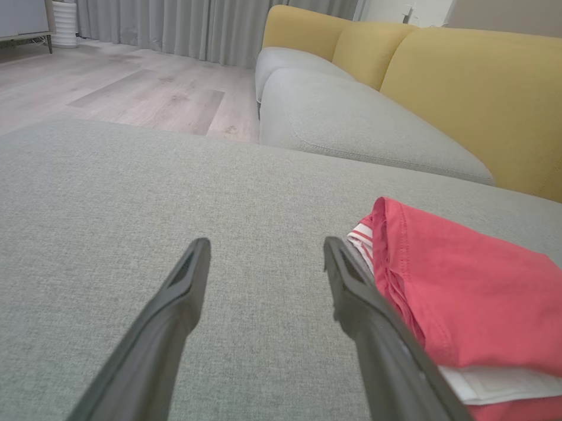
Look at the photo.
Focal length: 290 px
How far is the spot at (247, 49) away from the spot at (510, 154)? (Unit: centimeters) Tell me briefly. Between the spot at (247, 49) and the spot at (510, 154), the distance is 326.2 cm.
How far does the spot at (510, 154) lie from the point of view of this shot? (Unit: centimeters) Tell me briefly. The spot at (510, 154) is at a depth of 76.8 cm.
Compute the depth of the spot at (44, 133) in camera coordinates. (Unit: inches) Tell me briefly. In camera coordinates, the spot at (44, 133) has a depth of 14.1 in.
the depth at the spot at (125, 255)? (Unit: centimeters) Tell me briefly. In camera coordinates, the spot at (125, 255) has a depth of 20.8 cm.
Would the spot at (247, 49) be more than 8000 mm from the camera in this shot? no
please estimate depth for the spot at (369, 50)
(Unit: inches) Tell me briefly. The camera is separated from the spot at (369, 50) by 71.7 in.
